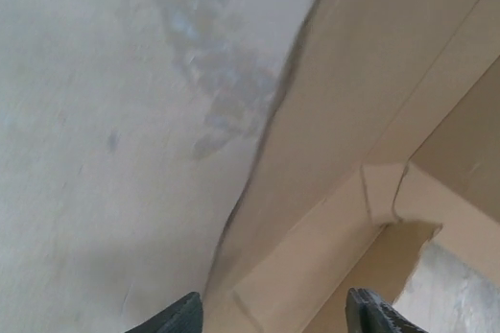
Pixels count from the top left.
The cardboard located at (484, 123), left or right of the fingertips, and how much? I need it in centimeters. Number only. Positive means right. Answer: 16.2
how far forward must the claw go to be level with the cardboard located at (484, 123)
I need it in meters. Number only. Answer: 0.216
